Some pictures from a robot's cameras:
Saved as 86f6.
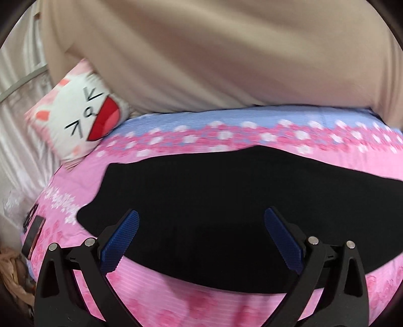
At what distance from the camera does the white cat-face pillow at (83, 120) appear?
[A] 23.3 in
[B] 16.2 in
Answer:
B
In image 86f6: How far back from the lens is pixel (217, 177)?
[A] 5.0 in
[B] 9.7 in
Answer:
B
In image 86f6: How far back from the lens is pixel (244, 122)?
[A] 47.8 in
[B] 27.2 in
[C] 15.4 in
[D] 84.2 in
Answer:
C
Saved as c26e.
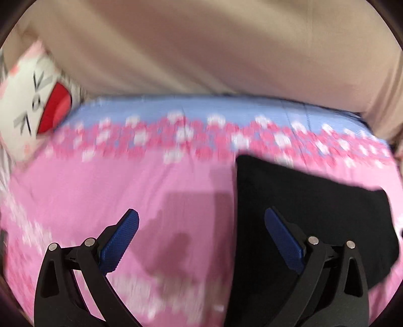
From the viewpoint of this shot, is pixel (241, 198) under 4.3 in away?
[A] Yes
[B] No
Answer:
B
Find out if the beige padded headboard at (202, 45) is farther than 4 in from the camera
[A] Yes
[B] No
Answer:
A
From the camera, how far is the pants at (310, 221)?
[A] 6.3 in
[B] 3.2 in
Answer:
A
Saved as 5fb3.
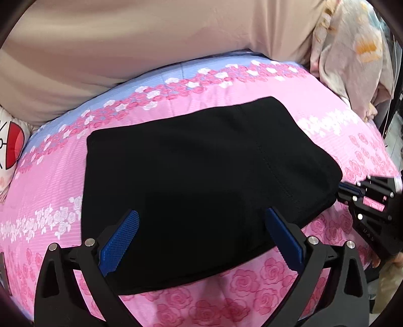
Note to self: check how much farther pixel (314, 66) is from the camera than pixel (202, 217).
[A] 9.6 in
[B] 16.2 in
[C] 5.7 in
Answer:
A
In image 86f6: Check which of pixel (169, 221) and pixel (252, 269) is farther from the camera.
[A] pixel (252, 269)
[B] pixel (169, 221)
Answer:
B
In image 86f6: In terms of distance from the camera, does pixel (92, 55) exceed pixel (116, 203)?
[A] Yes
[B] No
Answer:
A
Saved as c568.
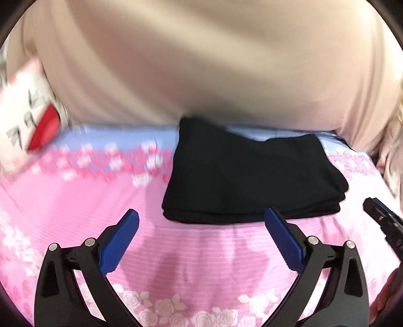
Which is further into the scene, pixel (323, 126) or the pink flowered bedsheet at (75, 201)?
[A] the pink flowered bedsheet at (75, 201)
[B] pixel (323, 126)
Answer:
B
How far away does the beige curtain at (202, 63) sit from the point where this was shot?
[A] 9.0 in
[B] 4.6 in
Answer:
A
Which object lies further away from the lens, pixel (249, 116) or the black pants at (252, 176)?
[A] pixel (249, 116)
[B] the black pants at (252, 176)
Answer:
A
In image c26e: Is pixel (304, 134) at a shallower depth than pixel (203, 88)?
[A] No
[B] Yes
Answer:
B
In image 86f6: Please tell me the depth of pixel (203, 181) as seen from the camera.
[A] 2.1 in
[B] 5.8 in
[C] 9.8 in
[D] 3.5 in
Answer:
C
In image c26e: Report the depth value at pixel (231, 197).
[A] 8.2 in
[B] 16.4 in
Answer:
A
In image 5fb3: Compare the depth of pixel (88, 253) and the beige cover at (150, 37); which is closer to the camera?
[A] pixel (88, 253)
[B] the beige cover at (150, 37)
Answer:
A
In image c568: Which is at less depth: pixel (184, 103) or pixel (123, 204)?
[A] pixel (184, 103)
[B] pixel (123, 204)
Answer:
B
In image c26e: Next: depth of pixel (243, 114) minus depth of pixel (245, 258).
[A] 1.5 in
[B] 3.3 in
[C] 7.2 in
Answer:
C
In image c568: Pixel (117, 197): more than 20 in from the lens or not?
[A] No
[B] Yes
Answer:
A
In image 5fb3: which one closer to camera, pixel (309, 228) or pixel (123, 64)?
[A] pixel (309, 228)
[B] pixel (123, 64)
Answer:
A
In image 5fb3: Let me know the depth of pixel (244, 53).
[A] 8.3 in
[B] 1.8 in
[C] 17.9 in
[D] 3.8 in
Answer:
C
